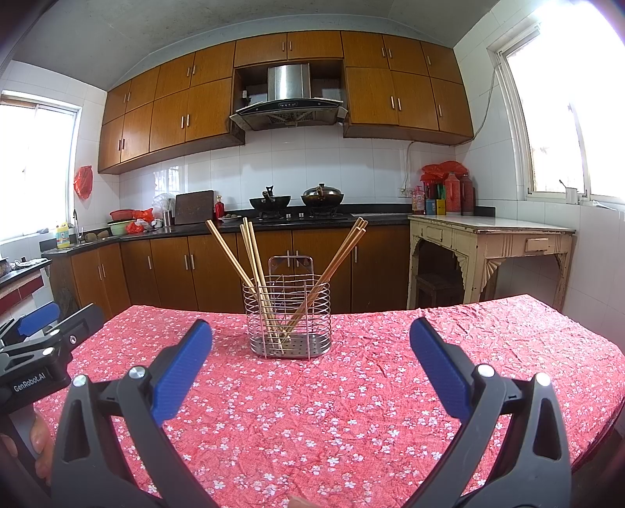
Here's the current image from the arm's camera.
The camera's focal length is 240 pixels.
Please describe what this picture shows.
A gripper faces a table with a floral covering and a wire holder of chopsticks, in a kitchen with brown cabinets, a stove and a range hood.
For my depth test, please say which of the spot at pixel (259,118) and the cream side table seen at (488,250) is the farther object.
spot at pixel (259,118)
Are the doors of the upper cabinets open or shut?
They are shut.
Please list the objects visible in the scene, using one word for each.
Chopsticks, holder, tablecloth, table, cabinets, hood, wok, pot, stove, bottles, bags, windows, gripper
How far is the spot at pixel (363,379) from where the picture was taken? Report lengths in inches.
12.2
